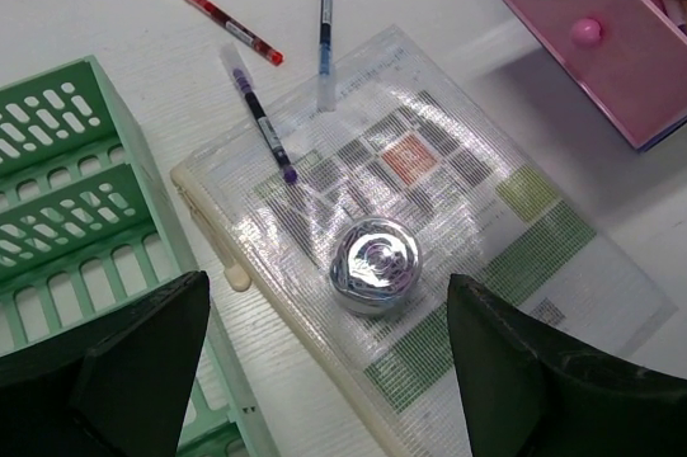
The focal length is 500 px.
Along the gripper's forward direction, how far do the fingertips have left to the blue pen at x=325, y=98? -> 26.6 cm
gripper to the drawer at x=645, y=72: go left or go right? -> right
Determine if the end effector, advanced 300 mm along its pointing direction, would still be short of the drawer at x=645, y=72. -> no
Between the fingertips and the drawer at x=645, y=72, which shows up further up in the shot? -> the drawer at x=645, y=72
